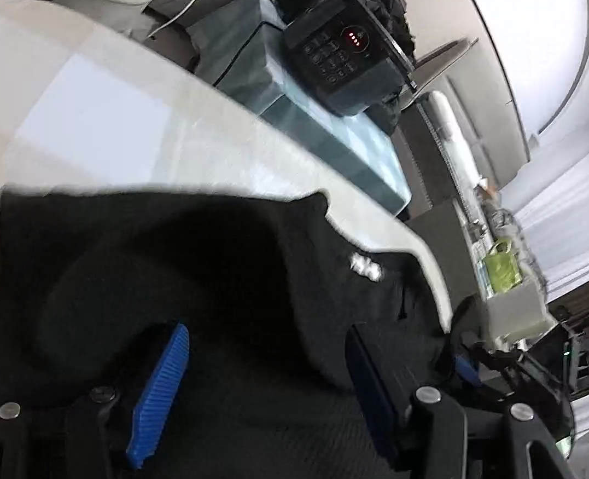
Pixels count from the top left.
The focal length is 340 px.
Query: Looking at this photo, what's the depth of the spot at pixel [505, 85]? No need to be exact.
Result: Approximately 250 centimetres.
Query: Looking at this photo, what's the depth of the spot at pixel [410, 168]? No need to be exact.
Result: Approximately 211 centimetres.
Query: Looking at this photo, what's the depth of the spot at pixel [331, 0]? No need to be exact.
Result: Approximately 61 centimetres.
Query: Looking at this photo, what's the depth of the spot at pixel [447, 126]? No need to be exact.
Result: Approximately 227 centimetres.
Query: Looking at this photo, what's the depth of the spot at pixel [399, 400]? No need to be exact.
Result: Approximately 7 centimetres.
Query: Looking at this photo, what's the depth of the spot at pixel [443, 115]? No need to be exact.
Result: Approximately 228 centimetres.
